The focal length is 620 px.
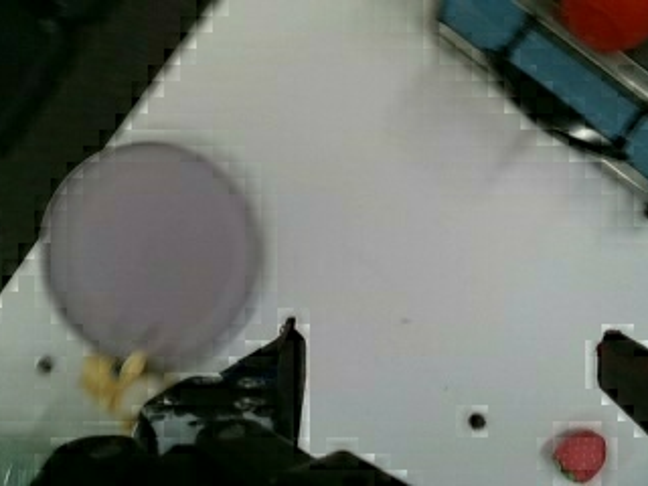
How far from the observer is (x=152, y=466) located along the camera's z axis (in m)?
0.097

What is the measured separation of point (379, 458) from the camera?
0.524 metres

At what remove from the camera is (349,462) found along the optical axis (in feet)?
0.282

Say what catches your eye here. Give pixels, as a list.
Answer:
- tabletop (416, 221)

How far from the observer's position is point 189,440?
10.6 centimetres

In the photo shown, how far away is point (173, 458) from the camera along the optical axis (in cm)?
10.2
